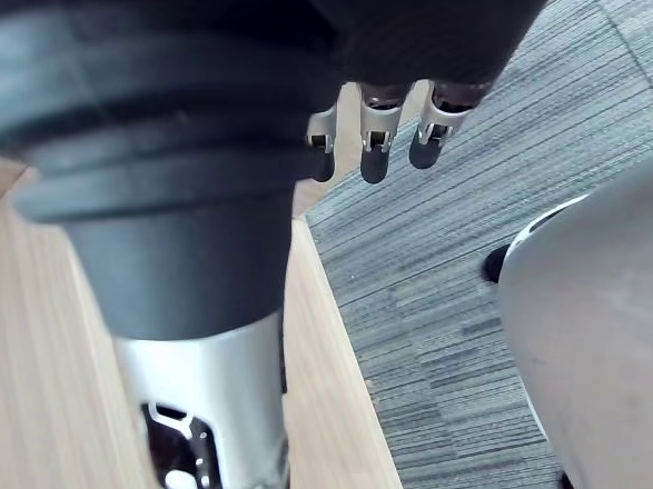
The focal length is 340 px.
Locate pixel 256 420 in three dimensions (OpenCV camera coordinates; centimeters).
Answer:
(-1.5, 3.9, 7.2)

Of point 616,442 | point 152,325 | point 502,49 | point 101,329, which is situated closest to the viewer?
point 152,325

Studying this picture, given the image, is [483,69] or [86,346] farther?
[86,346]

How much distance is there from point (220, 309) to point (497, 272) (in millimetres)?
576

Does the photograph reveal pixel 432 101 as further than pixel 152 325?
Yes

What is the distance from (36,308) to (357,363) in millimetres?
502

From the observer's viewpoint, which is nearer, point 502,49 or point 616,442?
point 502,49

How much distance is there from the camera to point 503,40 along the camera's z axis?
7.9cm

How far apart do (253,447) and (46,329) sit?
1.239ft

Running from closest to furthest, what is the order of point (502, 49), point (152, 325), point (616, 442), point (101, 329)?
point (152, 325)
point (502, 49)
point (616, 442)
point (101, 329)

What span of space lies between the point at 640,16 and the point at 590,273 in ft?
1.97

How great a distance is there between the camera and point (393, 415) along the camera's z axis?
23.85 inches

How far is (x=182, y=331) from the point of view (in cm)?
6.1

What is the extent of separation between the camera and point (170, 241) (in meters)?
0.06

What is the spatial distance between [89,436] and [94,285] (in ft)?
1.08

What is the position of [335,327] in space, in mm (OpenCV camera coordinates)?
(17, 161, 641)

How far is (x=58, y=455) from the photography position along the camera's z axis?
1.030 ft

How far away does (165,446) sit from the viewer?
69mm

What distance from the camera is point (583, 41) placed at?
52.0cm

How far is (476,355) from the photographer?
0.56m

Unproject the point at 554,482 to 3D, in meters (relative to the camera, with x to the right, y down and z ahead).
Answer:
(0.346, 0.363, 0.490)

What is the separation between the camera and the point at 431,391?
582 mm

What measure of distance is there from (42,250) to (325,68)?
0.41m
